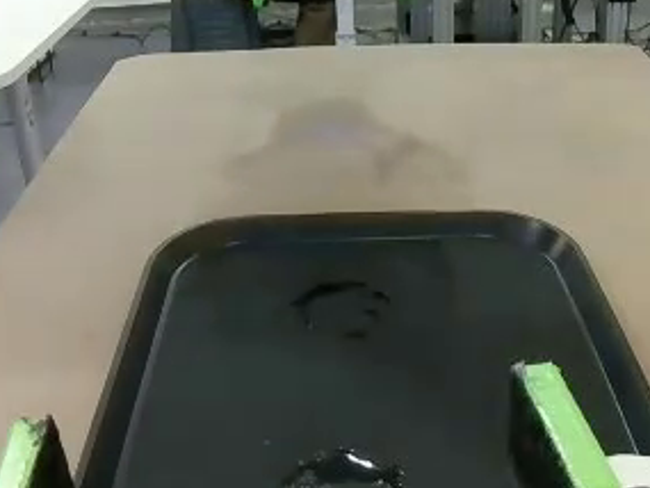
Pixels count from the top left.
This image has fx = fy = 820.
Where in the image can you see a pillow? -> The camera can't see the pillow from here.
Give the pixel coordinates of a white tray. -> No white tray in view, so I can't say.
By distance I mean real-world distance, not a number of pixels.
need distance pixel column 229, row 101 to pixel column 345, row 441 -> Approximately 44.8 cm.
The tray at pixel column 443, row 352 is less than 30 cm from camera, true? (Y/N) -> N.
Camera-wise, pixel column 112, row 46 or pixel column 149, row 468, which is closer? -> Pixel column 149, row 468.
